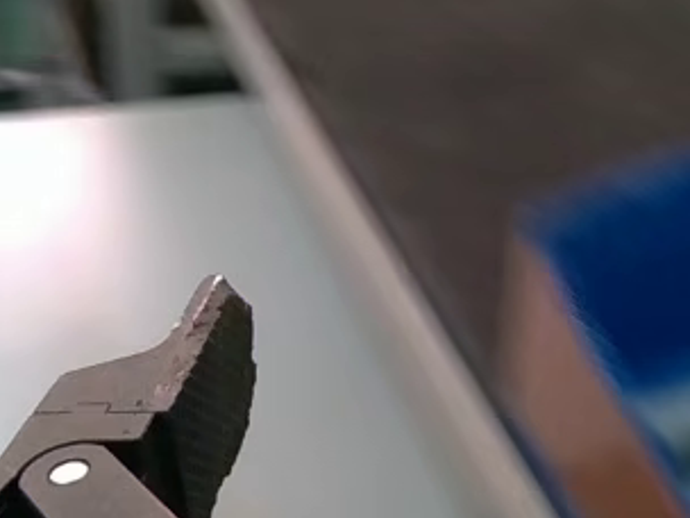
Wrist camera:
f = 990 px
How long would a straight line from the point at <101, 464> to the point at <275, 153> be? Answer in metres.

I'd say 0.796 metres.

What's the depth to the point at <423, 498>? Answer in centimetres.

Estimated at 59.0 centimetres.

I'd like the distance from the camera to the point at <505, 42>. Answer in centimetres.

It's about 64.6 centimetres away.

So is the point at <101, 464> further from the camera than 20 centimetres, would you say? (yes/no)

no

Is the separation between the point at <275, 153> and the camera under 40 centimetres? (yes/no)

no

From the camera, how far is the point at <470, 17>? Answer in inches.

Roughly 26.5 inches.

